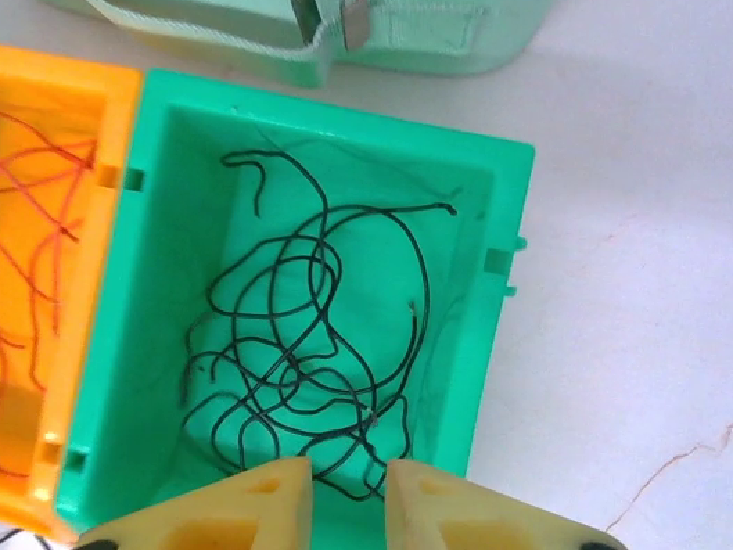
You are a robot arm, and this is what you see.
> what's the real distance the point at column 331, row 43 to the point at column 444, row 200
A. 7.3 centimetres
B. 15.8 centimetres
A.
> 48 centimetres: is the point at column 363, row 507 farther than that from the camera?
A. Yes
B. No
B.
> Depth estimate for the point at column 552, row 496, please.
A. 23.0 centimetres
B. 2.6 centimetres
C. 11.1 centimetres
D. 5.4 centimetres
A.
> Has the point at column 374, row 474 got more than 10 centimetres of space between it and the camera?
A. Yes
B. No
A.
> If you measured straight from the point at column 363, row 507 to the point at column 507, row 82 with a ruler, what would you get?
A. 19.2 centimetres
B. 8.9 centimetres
A.
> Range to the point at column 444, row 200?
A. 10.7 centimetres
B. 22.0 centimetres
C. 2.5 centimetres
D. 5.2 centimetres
B.
